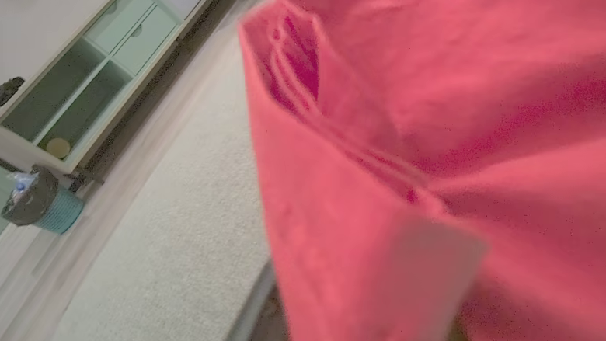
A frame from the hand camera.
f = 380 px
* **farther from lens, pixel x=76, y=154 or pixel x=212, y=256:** pixel x=76, y=154
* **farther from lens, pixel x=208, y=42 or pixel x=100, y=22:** pixel x=208, y=42
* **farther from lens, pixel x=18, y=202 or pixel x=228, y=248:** pixel x=18, y=202
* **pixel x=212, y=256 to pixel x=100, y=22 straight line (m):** 2.06
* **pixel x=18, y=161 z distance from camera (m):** 1.91
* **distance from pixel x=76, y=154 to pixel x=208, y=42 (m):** 0.92
